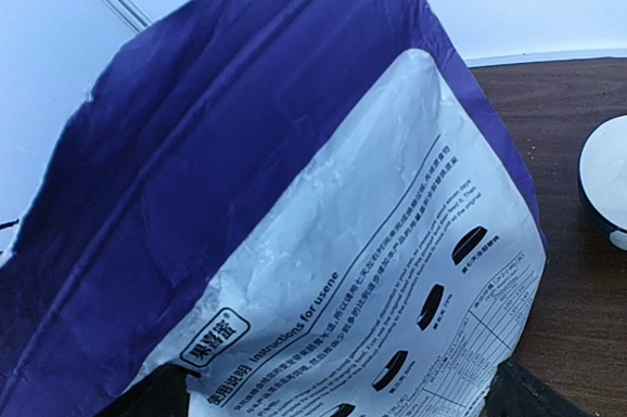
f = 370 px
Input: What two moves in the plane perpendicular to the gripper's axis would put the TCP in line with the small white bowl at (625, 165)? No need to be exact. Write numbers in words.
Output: ten inches to the right; zero inches up
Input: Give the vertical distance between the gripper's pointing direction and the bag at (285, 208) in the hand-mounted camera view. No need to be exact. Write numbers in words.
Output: two inches up
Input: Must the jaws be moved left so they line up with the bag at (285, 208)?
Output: yes
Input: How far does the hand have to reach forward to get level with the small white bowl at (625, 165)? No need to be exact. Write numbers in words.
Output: seven inches
